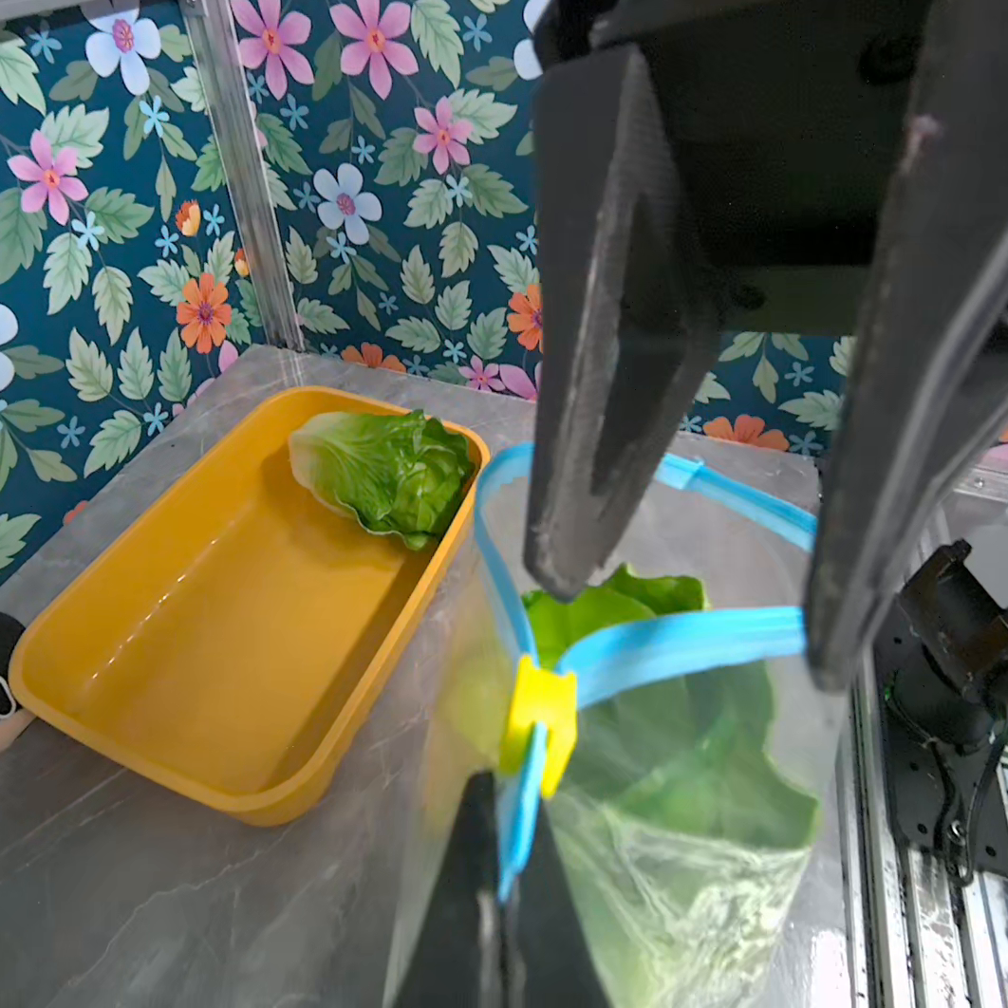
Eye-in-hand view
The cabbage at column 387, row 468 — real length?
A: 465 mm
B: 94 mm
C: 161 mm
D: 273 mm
C: 161 mm
